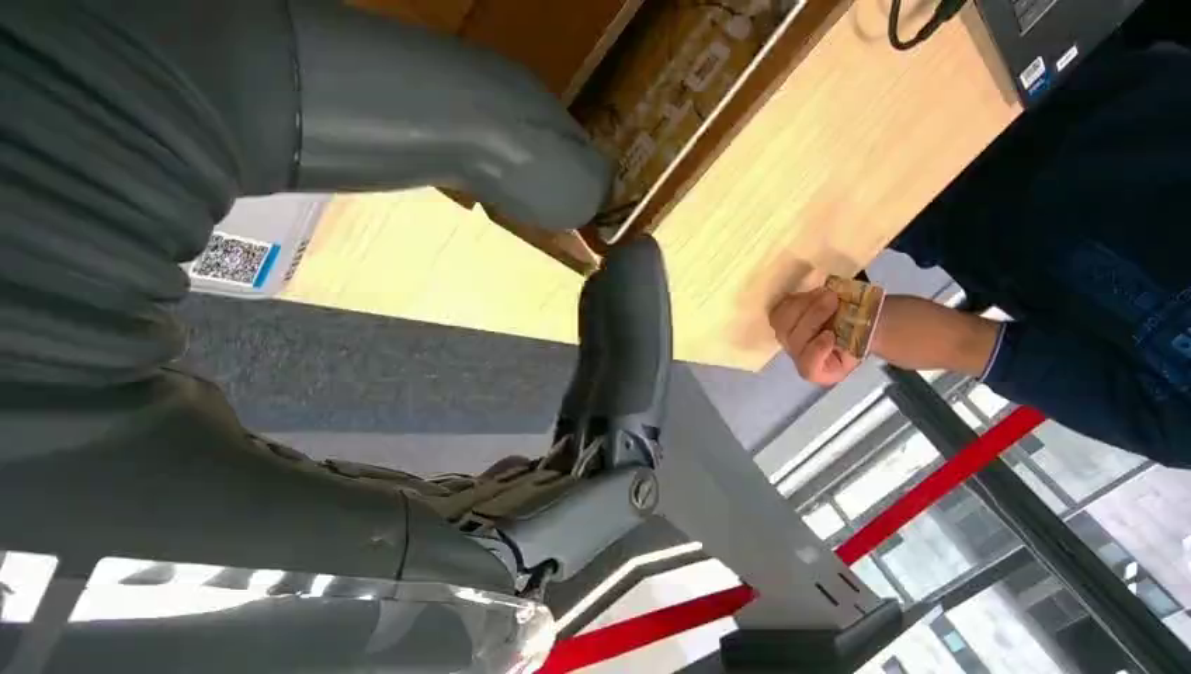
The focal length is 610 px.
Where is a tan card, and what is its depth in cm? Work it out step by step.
Position in the image: (851, 313)
Edges: (837, 346), (857, 279)
Span in pixels = √((857 - 837)² + (346 - 279)²) = 70 px
Real span ≈ 5.7 cm
Depth = focal length · real span / span in pixels = 610 · 5.7 / 70 = 49.7 cm
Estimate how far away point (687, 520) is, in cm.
122.9
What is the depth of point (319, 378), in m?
1.44
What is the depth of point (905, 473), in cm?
359.7
